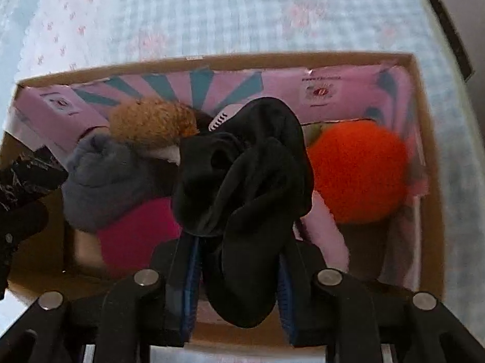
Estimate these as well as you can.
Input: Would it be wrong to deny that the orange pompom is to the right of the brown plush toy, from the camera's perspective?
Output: yes
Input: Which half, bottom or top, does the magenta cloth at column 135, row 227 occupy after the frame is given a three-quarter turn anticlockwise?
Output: top
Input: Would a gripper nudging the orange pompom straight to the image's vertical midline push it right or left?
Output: left
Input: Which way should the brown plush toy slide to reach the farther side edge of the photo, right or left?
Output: right
